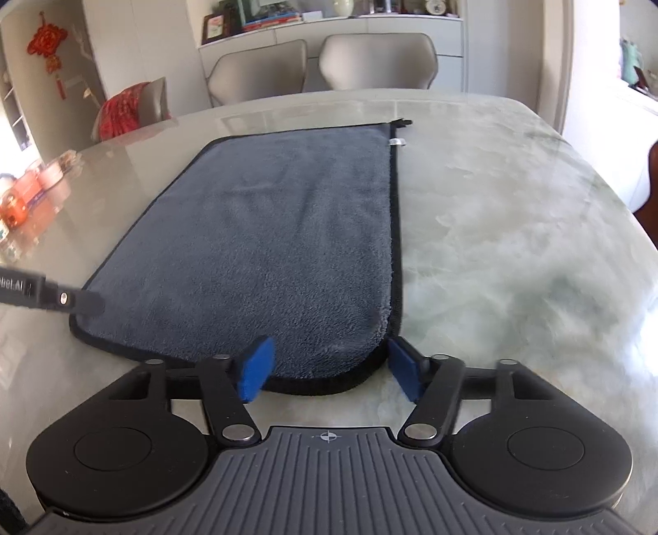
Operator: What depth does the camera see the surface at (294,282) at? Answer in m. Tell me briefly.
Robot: Roughly 0.202 metres.
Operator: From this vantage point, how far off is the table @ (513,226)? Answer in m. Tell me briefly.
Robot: The camera is 0.225 metres from the table @ (513,226).
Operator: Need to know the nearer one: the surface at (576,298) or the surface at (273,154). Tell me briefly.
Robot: the surface at (576,298)
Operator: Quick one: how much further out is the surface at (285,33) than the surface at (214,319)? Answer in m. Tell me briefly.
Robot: Roughly 0.860 metres.
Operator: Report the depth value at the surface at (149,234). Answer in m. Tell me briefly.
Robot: I'd estimate 0.270 metres.
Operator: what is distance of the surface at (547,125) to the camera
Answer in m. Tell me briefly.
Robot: 0.406 metres, roughly.
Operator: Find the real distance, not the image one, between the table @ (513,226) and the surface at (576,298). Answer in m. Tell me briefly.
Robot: Estimated: 0.084 metres.
